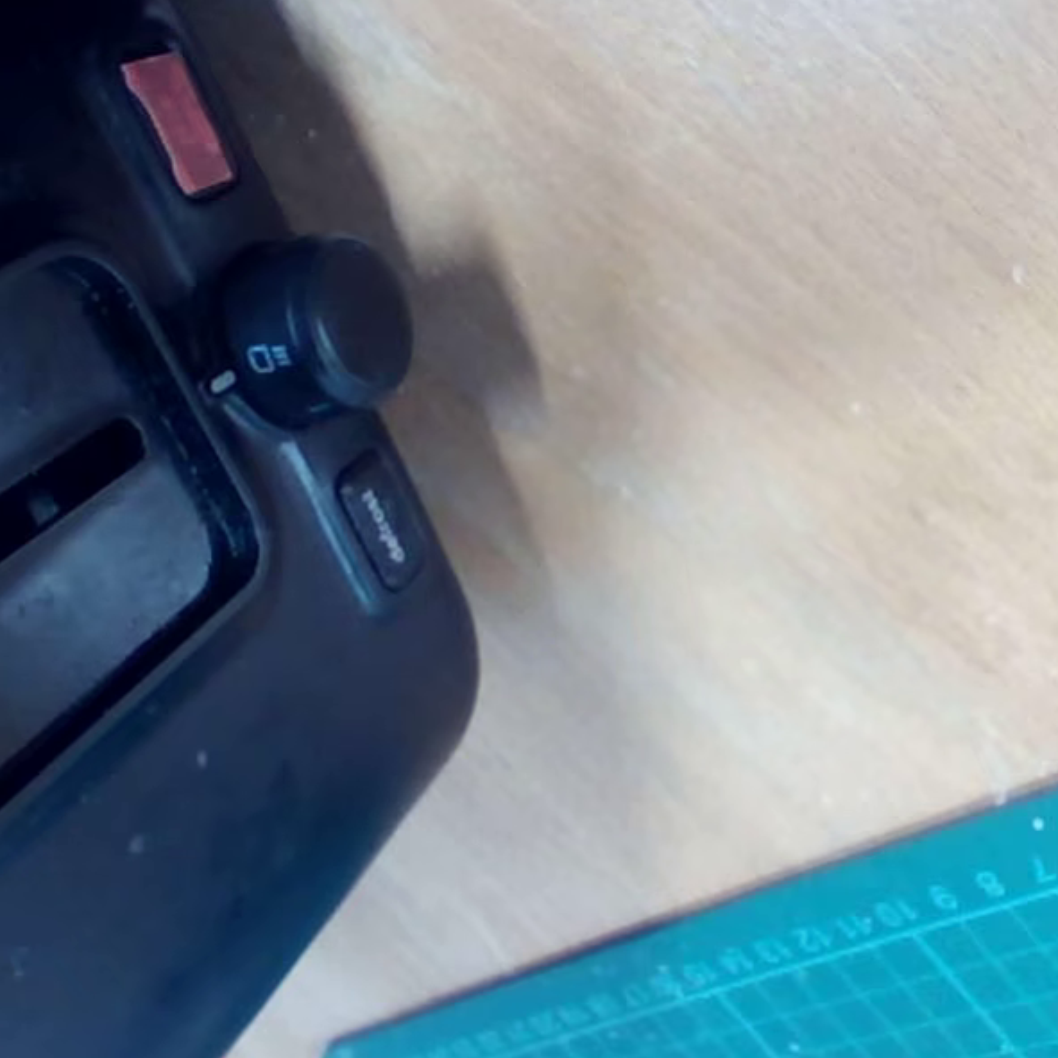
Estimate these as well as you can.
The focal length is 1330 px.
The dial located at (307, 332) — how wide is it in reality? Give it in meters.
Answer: About 0.036 m.
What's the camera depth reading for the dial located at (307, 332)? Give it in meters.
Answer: About 0.243 m.
